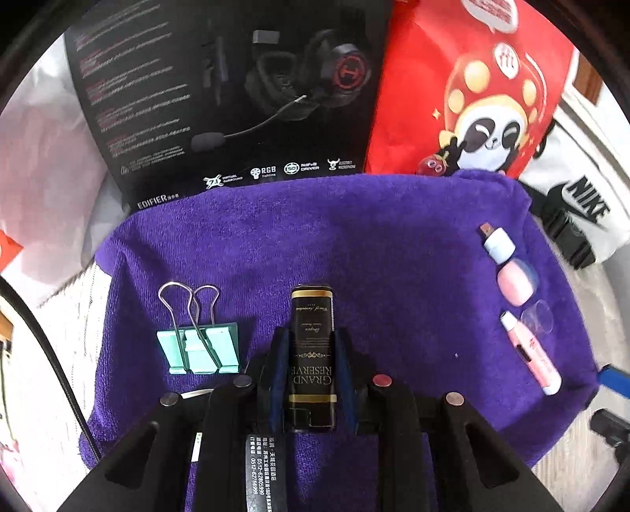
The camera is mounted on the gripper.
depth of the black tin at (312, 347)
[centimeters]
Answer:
It's roughly 11.3 centimeters from the lens.
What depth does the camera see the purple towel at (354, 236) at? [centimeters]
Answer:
15.9 centimeters from the camera.
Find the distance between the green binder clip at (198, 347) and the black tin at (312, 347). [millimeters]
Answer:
About 57 millimeters.
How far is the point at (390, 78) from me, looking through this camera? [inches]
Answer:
I'd say 4.7 inches.
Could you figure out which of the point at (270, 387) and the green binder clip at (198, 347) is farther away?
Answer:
The green binder clip at (198, 347) is deeper.
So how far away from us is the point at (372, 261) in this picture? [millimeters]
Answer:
152 millimeters.
